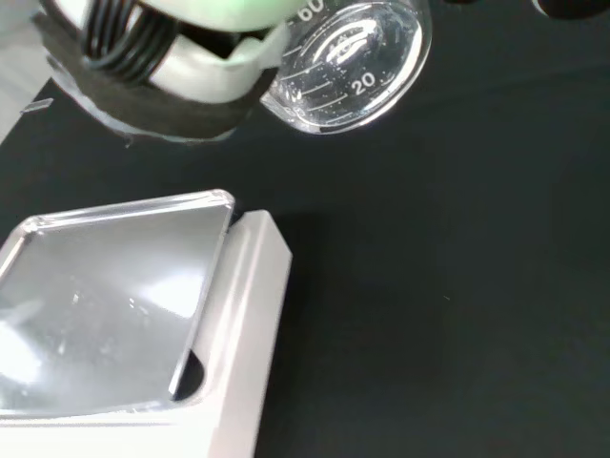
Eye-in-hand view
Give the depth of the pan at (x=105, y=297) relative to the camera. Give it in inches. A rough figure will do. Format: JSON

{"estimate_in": 14}

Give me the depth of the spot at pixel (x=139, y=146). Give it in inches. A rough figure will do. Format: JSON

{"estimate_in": 25}

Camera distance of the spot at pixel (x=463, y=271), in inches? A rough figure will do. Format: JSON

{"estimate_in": 15}

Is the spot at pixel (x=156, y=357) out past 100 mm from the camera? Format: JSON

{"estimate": true}

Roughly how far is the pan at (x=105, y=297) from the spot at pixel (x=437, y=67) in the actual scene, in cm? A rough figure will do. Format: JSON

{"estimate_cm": 37}

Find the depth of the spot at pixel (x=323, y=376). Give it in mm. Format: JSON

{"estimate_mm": 366}

